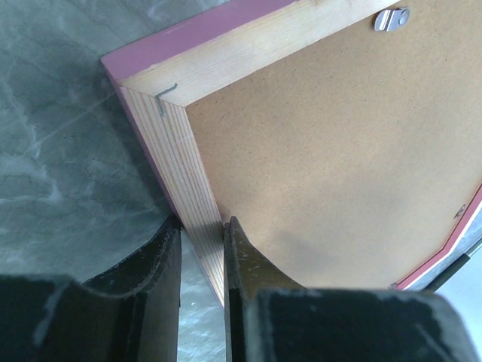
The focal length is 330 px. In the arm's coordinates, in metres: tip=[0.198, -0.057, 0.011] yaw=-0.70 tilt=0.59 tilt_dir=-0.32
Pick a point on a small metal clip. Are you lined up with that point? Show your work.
Small metal clip: at (392, 19)
Spot straight below the gripper: (200, 214)
Error right in the picture ≈ 0.080 m
Error up in the picture ≈ 0.079 m
Picture right, in the arm's axes = (cos(yaw), sin(yaw)) = (cos(-0.70), sin(-0.70)) = (0.765, -0.644)
Picture up, in the arm's axes = (-sin(yaw), cos(yaw)) = (0.644, 0.765)
Move = error right × picture right + error up × picture up = 0.080 × (0.765, -0.644) + 0.079 × (0.644, 0.765) = (0.112, 0.009) m
Goal = tip + move = (0.198, -0.057) + (0.112, 0.009) = (0.310, -0.048) m
Length of the move = √(0.112² + 0.009²) = 0.112 m
Lined up (within 0.02 m)? 0.112 ≥ 0.02, so no
